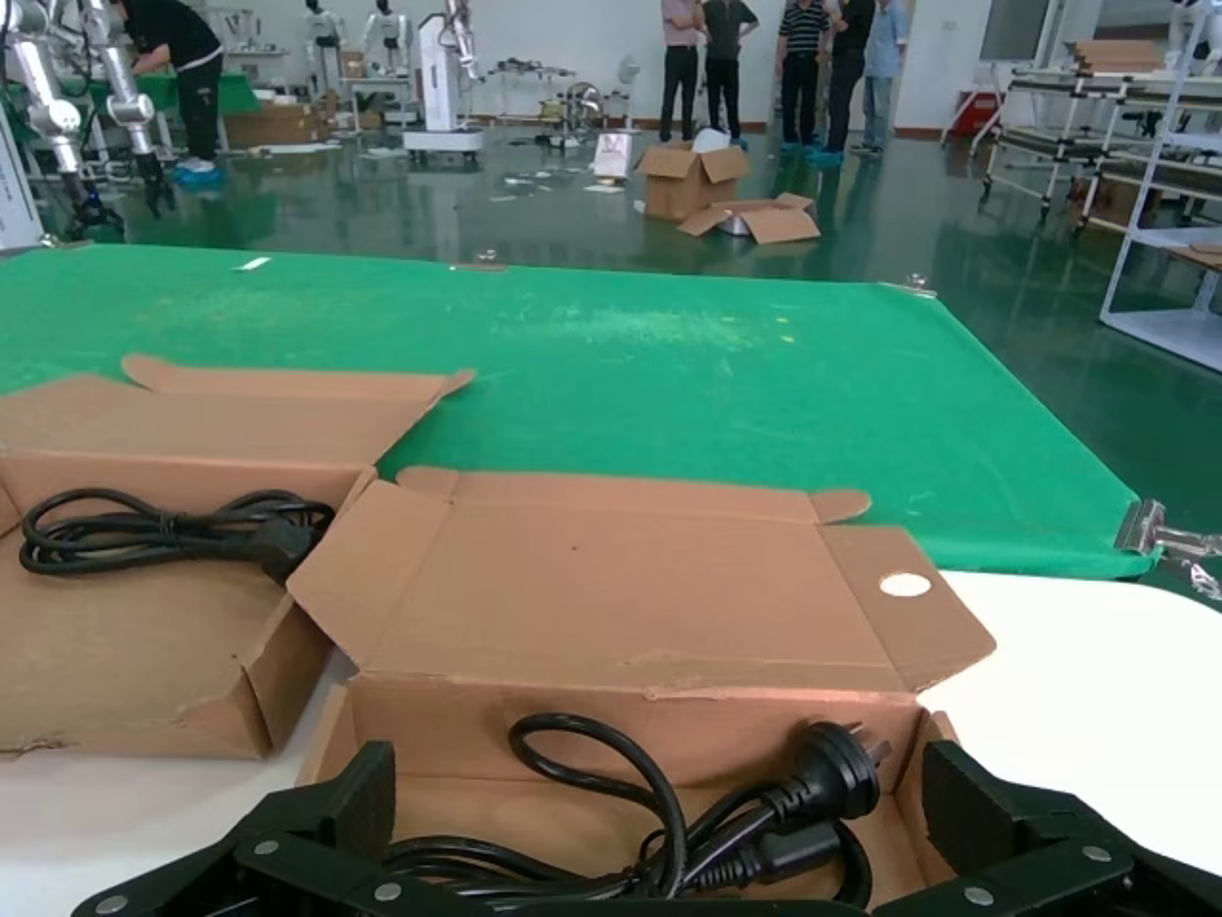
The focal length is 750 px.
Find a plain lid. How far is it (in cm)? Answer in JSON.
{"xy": [617, 583], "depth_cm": 38.6}
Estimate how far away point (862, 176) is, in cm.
481.7
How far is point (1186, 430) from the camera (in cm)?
201.3
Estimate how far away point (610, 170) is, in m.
4.584
